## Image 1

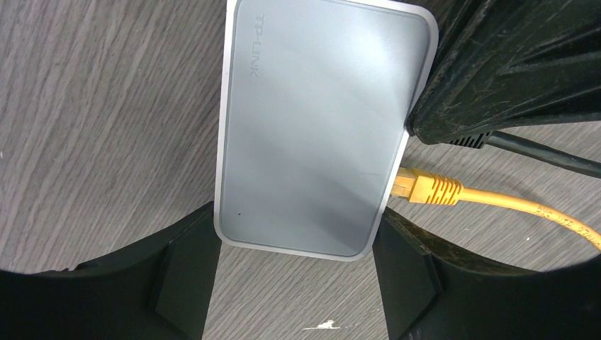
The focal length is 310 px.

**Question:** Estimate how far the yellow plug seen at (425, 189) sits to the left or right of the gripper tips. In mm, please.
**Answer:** 56 millimetres right

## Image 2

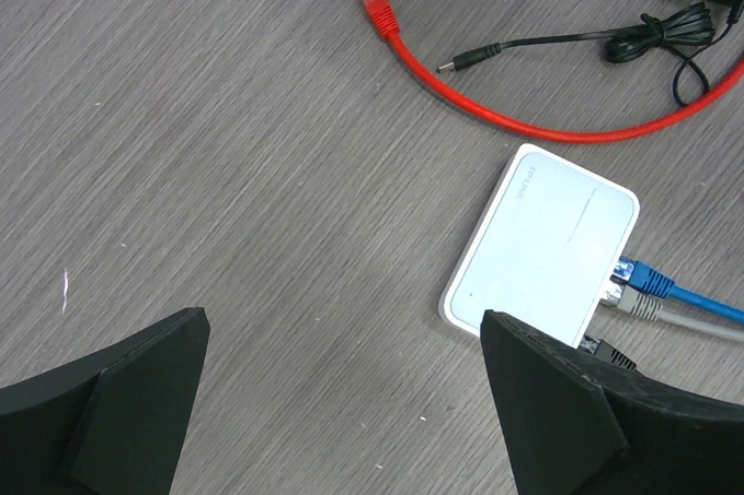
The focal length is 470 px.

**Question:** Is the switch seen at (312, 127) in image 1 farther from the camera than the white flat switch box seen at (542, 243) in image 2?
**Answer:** nope

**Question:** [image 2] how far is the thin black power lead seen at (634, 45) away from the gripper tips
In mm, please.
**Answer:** 242 millimetres

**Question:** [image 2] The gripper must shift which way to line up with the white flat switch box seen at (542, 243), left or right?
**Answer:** right

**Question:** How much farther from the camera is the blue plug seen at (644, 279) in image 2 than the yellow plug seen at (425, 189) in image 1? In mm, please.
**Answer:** 113 millimetres

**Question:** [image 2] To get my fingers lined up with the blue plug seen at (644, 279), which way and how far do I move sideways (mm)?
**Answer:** 154 millimetres right

